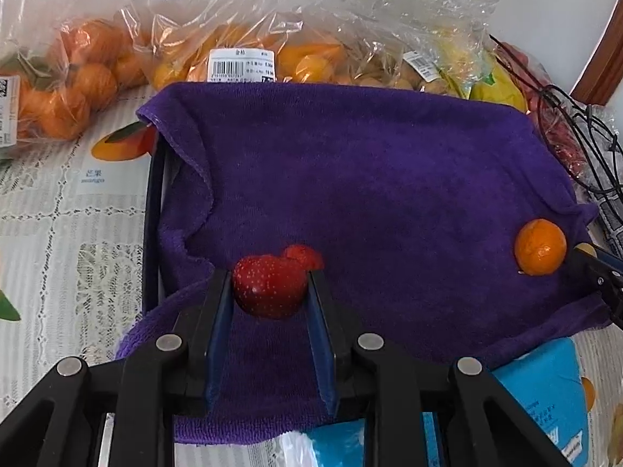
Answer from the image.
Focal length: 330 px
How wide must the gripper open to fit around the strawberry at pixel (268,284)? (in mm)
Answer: 24mm.
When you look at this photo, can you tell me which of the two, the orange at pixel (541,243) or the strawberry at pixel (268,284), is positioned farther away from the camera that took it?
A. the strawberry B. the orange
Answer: B
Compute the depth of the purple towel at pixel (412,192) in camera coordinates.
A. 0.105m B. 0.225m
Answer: B
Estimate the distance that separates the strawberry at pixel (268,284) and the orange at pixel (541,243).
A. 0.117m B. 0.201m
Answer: B
